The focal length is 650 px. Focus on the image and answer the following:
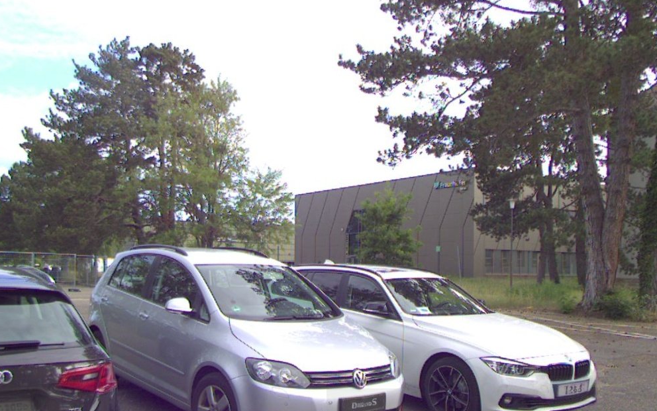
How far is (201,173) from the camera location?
4100 cm

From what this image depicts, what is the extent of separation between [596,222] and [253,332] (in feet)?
55.7

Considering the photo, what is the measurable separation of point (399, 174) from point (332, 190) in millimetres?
10514

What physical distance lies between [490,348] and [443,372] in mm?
620

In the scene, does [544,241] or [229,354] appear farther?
[544,241]

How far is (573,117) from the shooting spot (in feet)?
66.6

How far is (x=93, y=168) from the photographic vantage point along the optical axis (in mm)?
43975

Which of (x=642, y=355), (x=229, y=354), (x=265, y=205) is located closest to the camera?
(x=229, y=354)

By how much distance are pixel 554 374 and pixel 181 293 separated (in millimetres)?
3582

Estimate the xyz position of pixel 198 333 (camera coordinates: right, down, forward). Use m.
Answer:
(-1.09, 1.02, 5.30)

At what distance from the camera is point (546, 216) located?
50.0 meters

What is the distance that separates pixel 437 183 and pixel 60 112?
33916 mm

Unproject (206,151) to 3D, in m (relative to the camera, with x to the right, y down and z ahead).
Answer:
(-8.86, -3.72, 46.63)

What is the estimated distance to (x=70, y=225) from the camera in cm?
4269

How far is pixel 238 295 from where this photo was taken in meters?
6.95

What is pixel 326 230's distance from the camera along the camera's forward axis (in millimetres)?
75257

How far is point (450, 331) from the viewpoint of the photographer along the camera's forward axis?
258 inches

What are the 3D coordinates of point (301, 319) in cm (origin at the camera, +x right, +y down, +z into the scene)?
(-24, 93, 548)

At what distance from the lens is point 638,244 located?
19.9m

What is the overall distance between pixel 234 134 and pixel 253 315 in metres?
40.7

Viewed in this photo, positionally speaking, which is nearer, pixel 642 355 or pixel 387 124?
pixel 642 355

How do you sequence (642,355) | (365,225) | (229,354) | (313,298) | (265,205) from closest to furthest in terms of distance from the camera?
(229,354), (313,298), (642,355), (265,205), (365,225)

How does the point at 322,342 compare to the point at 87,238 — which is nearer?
the point at 322,342
